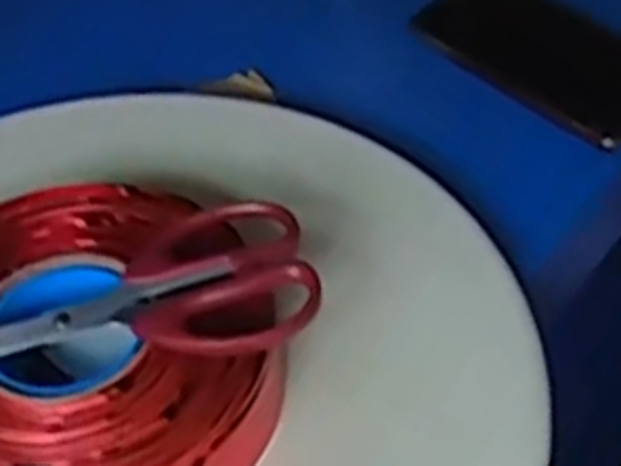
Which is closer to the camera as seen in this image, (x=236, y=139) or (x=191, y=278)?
(x=191, y=278)

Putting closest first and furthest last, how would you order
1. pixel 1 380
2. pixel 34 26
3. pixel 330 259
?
pixel 1 380 < pixel 330 259 < pixel 34 26

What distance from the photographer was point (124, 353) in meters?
0.507

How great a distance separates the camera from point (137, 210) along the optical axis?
1.860 feet

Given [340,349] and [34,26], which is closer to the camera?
[340,349]

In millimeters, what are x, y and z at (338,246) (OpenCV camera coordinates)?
(14, 7, 597)

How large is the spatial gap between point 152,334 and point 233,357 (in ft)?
0.119

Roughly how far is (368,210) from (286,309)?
0.115 m

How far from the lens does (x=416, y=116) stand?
3.183 feet

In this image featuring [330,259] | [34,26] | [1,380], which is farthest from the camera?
[34,26]

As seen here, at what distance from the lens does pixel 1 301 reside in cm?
53.0

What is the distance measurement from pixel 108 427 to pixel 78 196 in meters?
0.138

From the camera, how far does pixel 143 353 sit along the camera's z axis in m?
0.500

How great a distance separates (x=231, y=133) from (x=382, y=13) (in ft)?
1.008

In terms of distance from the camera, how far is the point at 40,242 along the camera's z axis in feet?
1.817

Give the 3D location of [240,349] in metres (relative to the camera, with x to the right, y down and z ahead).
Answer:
(-0.029, 0.048, 0.495)

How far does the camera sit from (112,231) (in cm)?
55.8

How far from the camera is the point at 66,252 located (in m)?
0.547

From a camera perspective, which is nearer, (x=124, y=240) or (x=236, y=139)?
(x=124, y=240)

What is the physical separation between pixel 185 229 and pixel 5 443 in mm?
130

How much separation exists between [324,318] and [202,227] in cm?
7.2

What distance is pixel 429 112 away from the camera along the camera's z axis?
949 mm

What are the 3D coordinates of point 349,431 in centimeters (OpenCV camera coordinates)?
(1.7, 8.6, 51.5)
